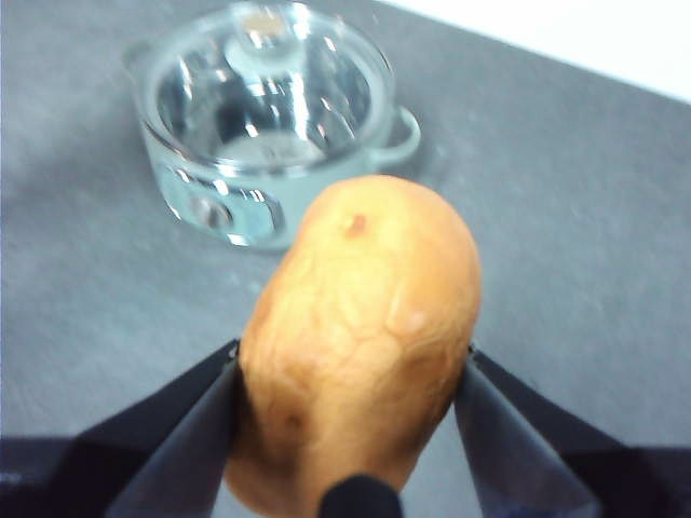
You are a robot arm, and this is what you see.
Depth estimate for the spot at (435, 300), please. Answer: 9.7 centimetres
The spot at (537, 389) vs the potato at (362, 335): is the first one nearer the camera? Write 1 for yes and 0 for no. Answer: 0
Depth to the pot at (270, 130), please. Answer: 59.2 centimetres
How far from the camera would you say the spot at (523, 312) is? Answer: 51.3 centimetres
